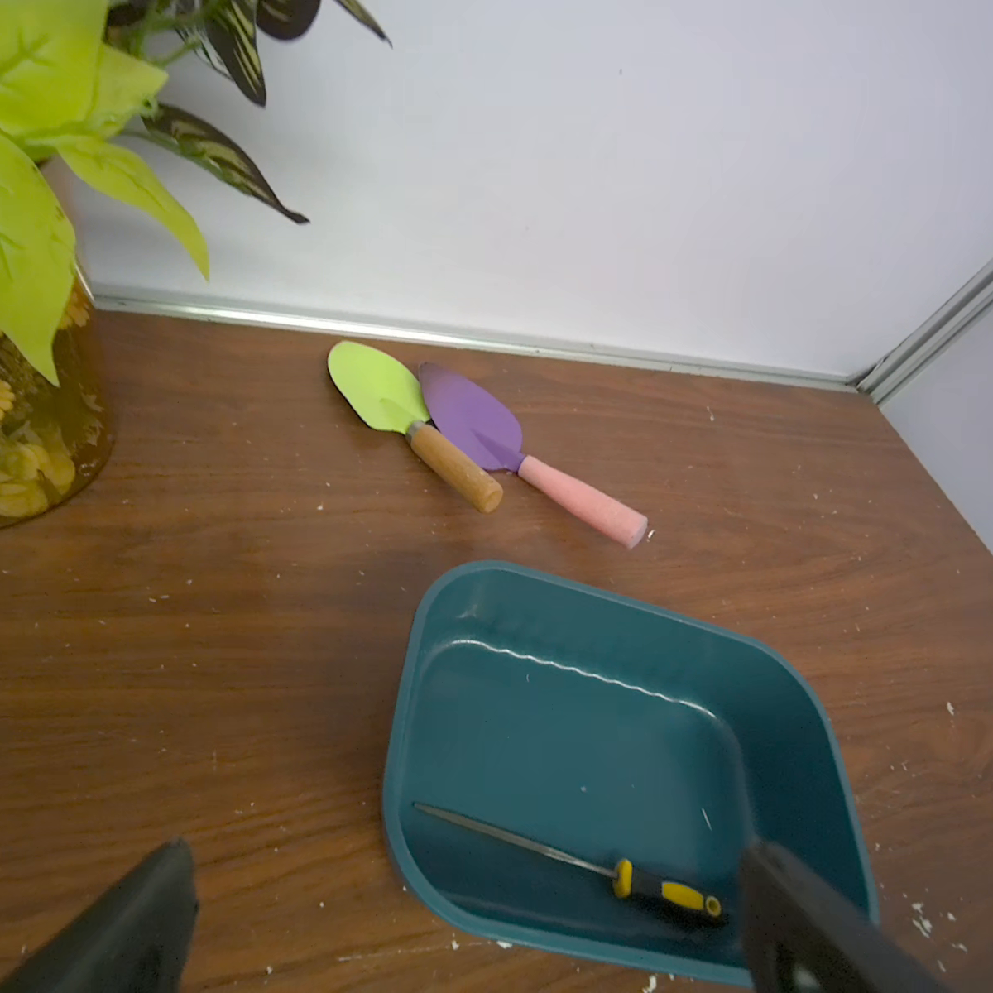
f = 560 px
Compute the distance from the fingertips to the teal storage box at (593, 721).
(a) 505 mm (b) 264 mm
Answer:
b
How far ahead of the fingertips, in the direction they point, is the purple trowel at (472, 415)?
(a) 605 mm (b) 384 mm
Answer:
b
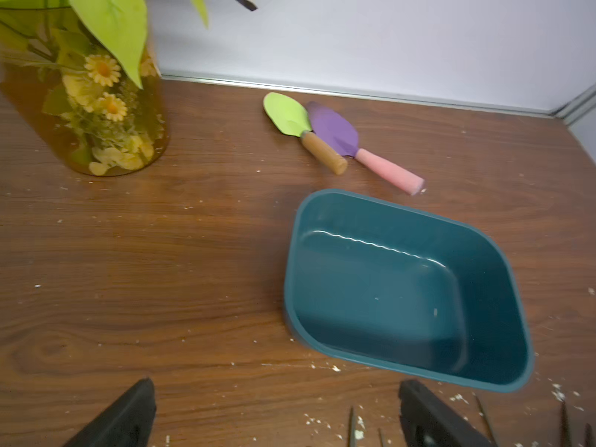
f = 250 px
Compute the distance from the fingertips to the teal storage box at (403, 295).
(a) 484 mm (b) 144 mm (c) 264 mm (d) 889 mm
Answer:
c
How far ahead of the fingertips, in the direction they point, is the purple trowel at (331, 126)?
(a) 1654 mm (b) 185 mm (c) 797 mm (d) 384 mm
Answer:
d
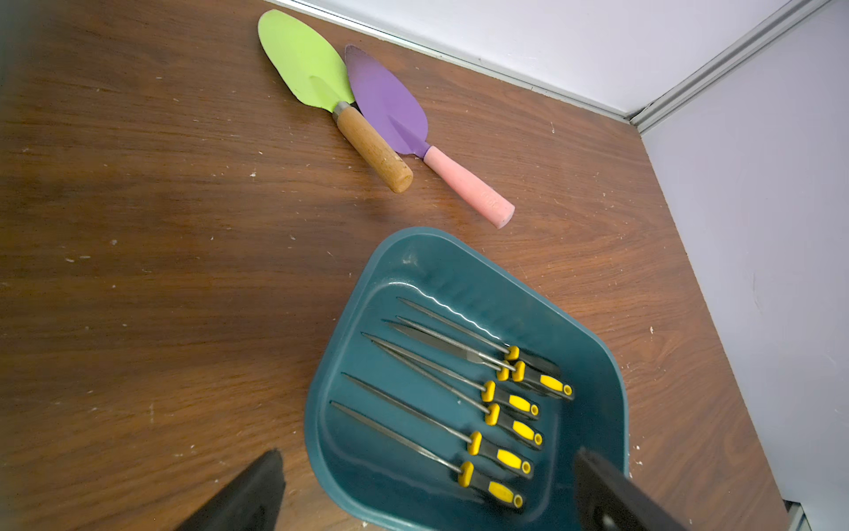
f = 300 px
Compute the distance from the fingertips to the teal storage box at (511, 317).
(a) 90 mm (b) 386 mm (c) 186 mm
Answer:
c
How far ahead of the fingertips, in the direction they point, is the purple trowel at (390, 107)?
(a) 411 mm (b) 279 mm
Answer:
b
